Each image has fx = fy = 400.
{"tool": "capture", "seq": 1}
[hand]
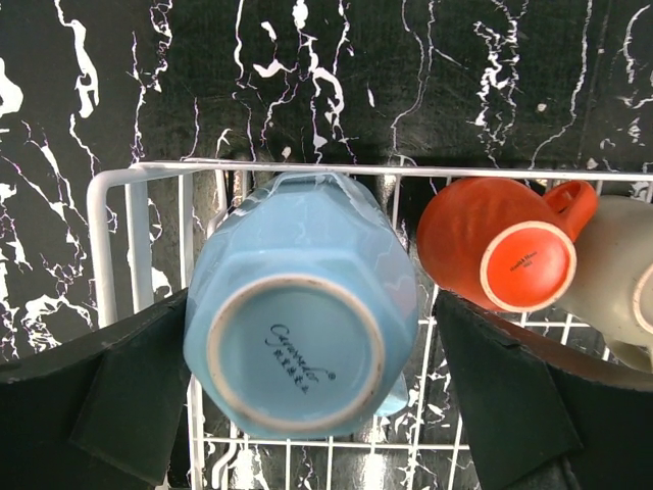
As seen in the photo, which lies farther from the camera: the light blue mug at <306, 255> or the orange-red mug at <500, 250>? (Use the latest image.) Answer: the orange-red mug
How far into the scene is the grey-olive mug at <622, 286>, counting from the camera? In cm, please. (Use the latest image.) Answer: approximately 16.3 centimetres
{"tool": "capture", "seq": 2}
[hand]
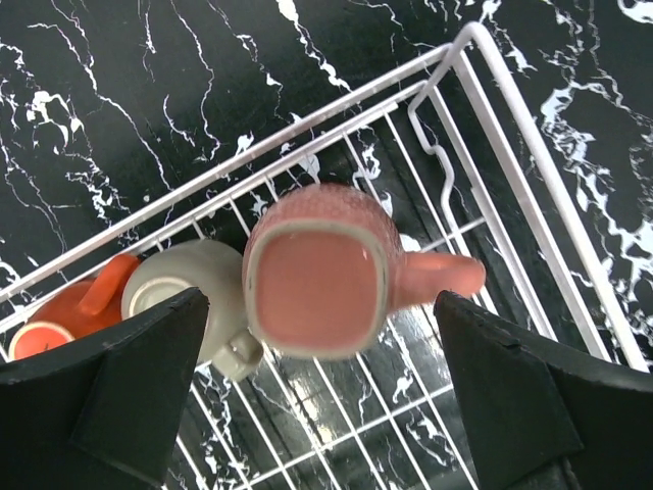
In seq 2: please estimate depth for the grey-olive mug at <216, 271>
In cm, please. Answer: approximately 20.6 centimetres
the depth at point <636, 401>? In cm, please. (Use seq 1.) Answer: approximately 5.8 centimetres
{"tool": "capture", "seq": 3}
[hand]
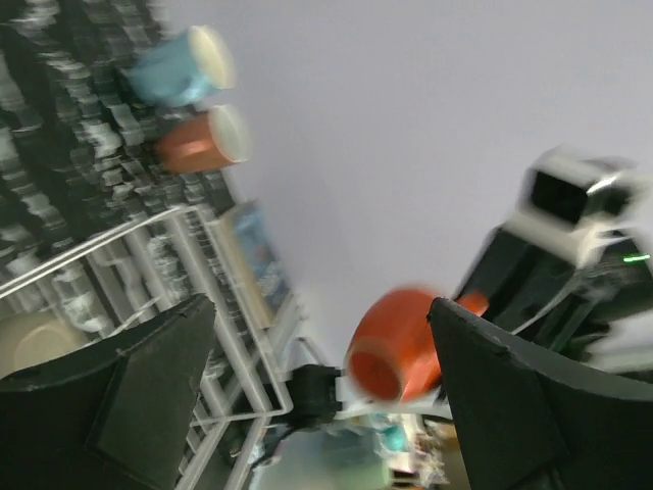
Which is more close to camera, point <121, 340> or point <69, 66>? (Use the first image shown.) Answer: point <121, 340>
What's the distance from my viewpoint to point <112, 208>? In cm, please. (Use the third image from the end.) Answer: approximately 25.0 centimetres
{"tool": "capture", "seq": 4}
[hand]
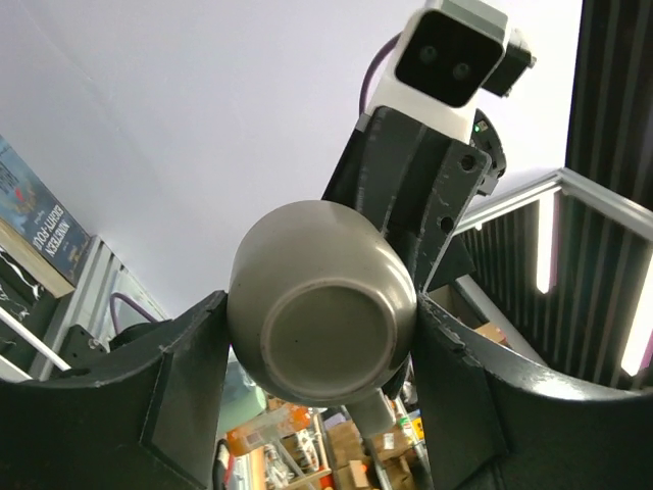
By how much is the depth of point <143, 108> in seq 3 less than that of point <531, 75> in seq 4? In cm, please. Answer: 17.4 centimetres
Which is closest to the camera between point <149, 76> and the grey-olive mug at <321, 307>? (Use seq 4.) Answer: the grey-olive mug at <321, 307>
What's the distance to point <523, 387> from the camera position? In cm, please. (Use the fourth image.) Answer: approximately 6.4 centimetres
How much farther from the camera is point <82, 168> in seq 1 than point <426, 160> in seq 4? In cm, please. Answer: 4.9 centimetres
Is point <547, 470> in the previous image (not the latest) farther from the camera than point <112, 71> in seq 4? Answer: nope
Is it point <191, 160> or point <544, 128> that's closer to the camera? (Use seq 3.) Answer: point <191, 160>
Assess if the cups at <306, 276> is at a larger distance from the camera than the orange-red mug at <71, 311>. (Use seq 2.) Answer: nope
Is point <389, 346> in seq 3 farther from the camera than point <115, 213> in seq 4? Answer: nope
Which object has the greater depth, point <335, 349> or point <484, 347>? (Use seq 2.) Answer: point <335, 349>
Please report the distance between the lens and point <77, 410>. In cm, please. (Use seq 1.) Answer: approximately 7.4 centimetres
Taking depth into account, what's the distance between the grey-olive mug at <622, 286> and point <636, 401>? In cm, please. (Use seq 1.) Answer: approximately 13.0 centimetres
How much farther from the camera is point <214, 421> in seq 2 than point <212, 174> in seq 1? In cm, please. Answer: 5.9 centimetres
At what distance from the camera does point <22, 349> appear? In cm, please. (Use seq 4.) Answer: approximately 44.1 centimetres
